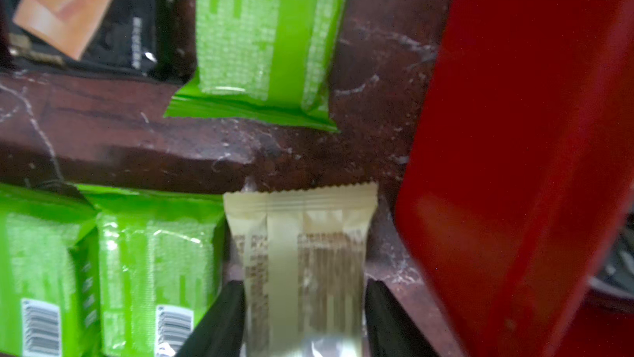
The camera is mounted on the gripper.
Query: In the camera view, which way is the cream barcode-up packet @ <299, 232> from the black packet @ <130, 47>: left or right?
[a] right
[b] left
Result: a
Query: With the black packet @ <130, 47> as the fixed target, is the cream barcode-up packet @ <299, 232> moved down or up in the image?
[a] up
[b] down
Result: a
